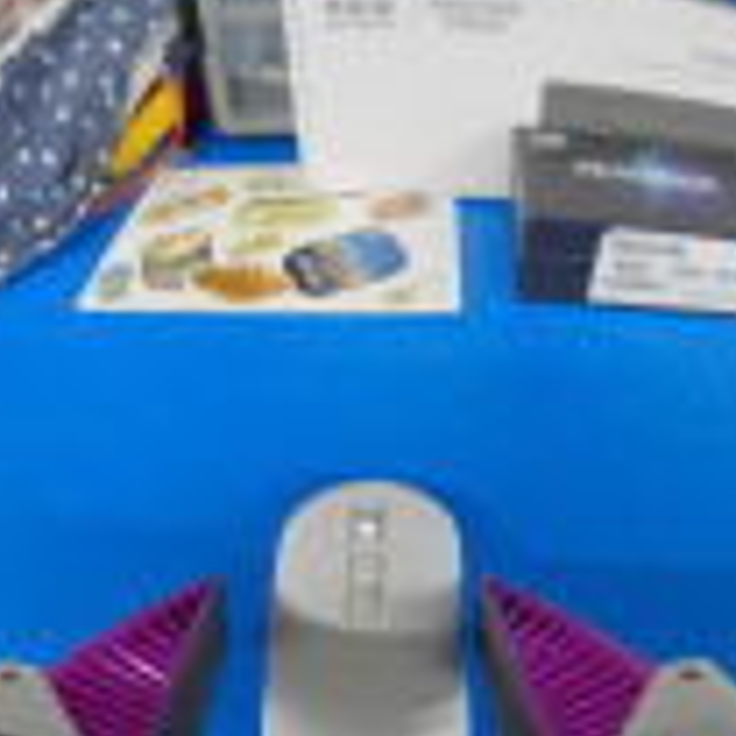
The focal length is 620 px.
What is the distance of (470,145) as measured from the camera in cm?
33.8

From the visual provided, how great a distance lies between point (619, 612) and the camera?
19.5 centimetres

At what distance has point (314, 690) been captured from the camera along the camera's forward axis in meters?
0.16

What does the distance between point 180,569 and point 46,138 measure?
25.5 cm

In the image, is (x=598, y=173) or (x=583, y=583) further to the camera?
(x=598, y=173)

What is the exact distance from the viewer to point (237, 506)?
0.23 metres

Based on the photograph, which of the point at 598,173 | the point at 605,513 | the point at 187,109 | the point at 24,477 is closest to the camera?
the point at 605,513

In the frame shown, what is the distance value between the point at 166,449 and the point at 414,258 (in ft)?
0.54

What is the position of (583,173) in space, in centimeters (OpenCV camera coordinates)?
(10.9, -9.6, 28.7)

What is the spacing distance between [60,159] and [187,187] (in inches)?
3.90

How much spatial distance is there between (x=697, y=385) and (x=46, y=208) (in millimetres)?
365

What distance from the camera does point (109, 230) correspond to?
368mm

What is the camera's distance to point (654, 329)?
11.26 inches

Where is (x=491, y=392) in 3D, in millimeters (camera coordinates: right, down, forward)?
(54, 11, 266)

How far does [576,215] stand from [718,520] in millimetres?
147

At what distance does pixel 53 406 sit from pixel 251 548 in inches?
5.06

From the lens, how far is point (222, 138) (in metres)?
0.44

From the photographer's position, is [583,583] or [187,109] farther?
[187,109]

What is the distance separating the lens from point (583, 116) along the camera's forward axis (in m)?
0.31

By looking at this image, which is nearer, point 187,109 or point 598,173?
point 598,173

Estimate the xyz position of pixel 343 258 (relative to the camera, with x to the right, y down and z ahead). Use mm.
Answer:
(-13, -59, 330)

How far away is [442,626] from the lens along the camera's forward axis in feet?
0.58

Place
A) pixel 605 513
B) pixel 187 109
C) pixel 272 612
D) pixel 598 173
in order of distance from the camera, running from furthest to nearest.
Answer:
pixel 187 109 > pixel 598 173 > pixel 605 513 > pixel 272 612
